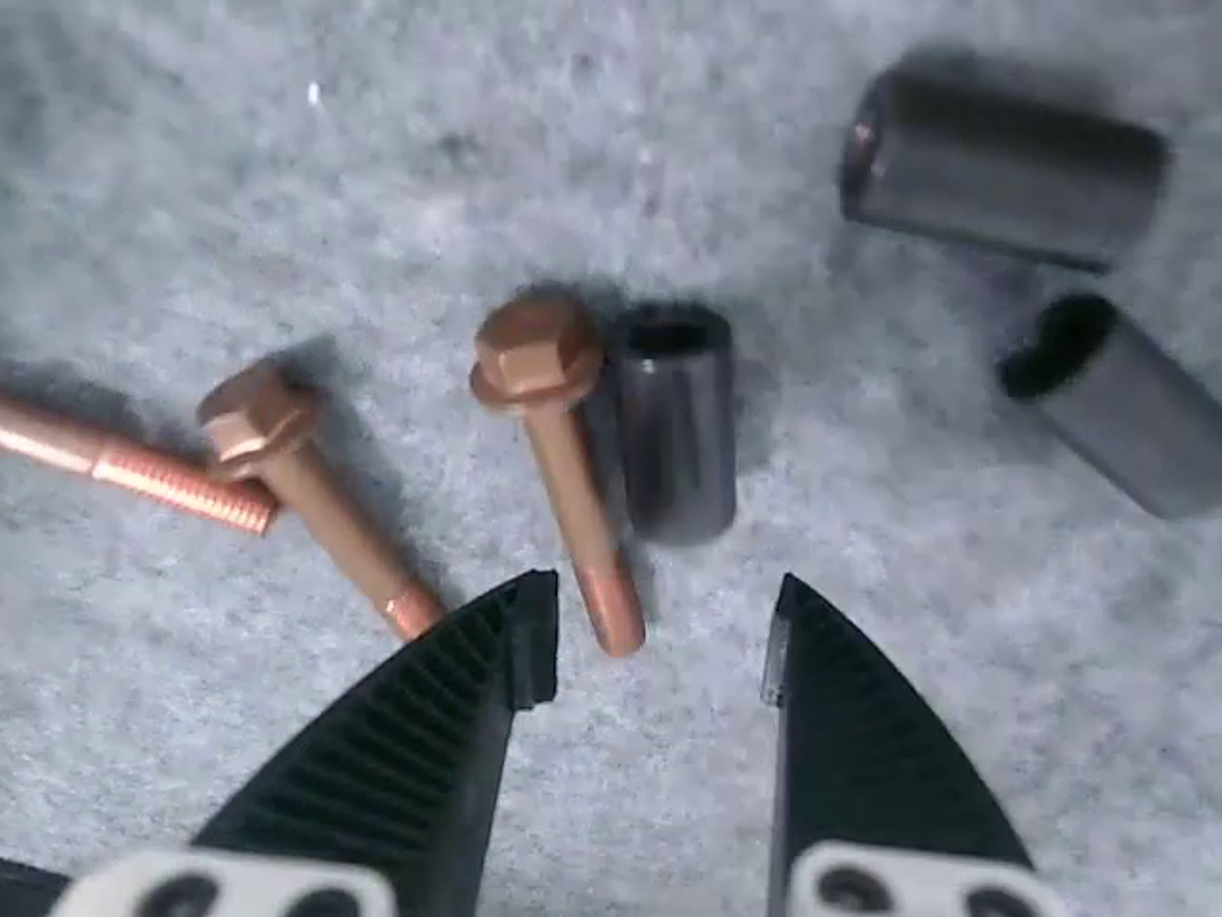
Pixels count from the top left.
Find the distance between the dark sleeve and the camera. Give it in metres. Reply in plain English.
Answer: The z-distance from the camera to the dark sleeve is 0.124 m.
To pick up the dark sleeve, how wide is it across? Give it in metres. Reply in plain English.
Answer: The width of the dark sleeve is 0.017 m.
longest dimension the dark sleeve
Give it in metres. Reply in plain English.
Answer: The physical length of the dark sleeve comes to roughly 0.038 m.
